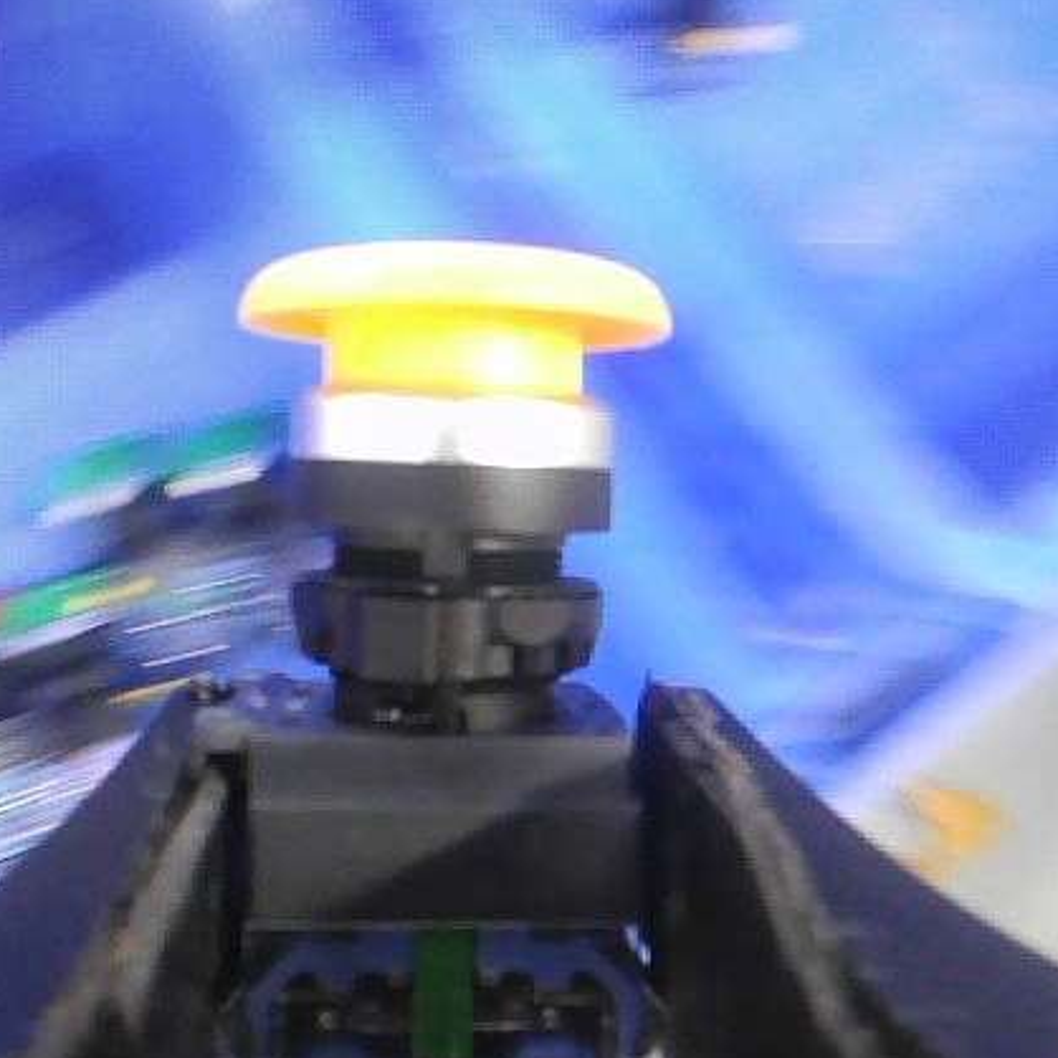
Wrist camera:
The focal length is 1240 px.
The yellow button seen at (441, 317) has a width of 1.3 centimeters.
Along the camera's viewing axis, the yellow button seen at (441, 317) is 10.3 centimeters out.
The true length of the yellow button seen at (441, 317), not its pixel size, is 3.8 centimeters.
